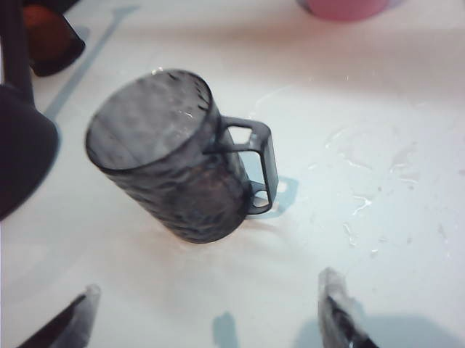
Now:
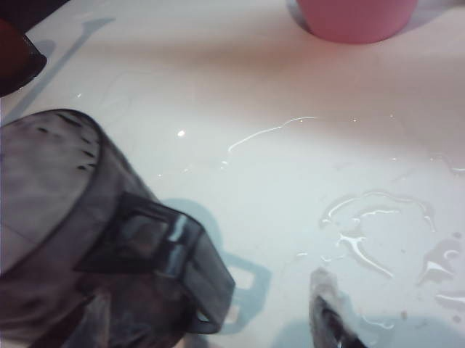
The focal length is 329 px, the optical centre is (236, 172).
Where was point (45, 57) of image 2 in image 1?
[83, 42]
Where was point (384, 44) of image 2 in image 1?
[368, 22]
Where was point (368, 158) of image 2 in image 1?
[357, 102]
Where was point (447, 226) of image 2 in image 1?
[408, 139]
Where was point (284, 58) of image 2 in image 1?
[292, 35]
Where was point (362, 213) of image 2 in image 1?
[353, 136]
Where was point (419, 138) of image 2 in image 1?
[392, 86]
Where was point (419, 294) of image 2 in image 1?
[389, 177]
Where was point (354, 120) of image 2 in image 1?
[347, 77]
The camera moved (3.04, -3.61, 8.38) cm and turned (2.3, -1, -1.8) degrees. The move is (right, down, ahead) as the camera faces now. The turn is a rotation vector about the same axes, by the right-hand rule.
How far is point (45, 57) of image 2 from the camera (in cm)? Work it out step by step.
Same point in image 1: (83, 42)
Lens distortion: small
With the camera's turn undone = (83, 42) rotated by (-2.3, 1, 1.8) degrees = (96, 53)
Parallax in x = 96 - 45 = 51 px
Pixels from centre = 96 - 236 = -140 px
Depth = (focal length * move right - pixels from centre * move ahead) / parallax = (329 * 3.04 - (-140) * 8.38) / 51 = (1000.16 - (-1173.2)) / 51 = 2173.36 / 51 = 42.6 cm
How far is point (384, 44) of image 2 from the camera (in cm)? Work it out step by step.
Same point in image 1: (368, 22)
Lens distortion: small
With the camera's turn undone = (368, 22) rotated by (-2.3, 1, 1.8) degrees = (377, 41)
Parallax in x = 377 - 384 = -7 px, too small to triangulate
Estimated depth ≈ 25.0 cm
